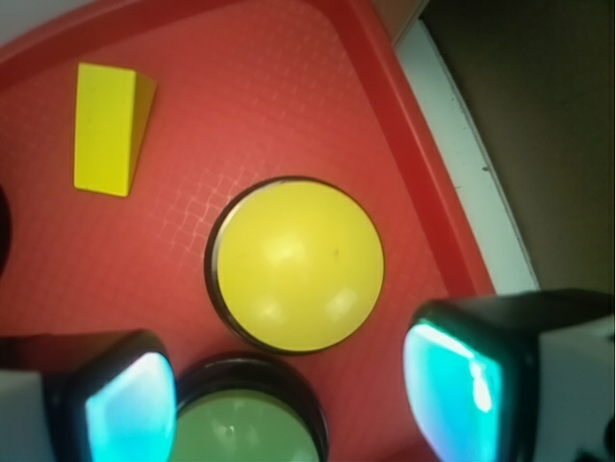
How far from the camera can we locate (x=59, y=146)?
163 millimetres

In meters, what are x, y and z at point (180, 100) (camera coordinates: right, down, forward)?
(-0.061, -0.074, 0.170)

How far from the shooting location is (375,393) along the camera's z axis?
6.64 inches

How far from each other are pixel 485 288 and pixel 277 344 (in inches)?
4.40

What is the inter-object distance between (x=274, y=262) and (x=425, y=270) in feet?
0.310

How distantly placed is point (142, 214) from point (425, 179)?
0.149m

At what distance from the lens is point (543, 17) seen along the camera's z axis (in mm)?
123

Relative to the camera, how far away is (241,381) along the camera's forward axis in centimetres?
13.6

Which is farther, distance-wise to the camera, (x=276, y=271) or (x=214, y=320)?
(x=214, y=320)

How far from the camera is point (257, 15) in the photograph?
17.9cm

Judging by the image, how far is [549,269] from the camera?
0.175m

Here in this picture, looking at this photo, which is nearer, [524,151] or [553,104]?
[553,104]

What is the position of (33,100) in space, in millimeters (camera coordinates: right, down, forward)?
(-146, -76, 164)

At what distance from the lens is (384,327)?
171 mm

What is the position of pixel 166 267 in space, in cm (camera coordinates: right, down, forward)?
(-6.5, 1.6, 16.3)

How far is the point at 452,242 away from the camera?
162mm

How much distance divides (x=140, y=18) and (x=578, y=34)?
213 mm

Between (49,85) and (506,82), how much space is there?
24.9 centimetres

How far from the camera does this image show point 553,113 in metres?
0.139

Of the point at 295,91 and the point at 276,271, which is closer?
the point at 276,271
